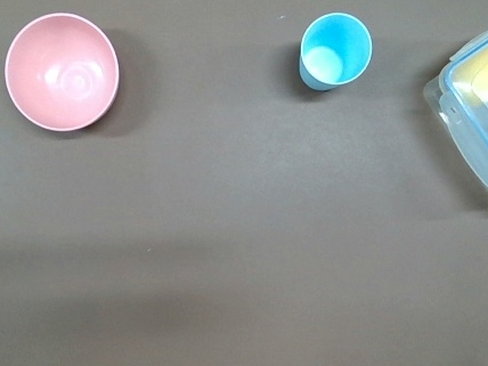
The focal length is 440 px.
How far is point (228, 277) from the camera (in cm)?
57.8
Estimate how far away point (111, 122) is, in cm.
56.6
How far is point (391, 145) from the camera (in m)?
0.560
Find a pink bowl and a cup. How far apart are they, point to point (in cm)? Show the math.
Pink bowl: pixel (62, 66), depth ≈ 55.1 cm
Cup: pixel (338, 41), depth ≈ 53.0 cm
Gap across the image ≈ 34.1 cm
Depth gap = 55.1 − 53.0 = 2.1 cm
Distance = √(gap across the image² + depth gap²) = √(34.1² + 2.1²) = 34.2 cm
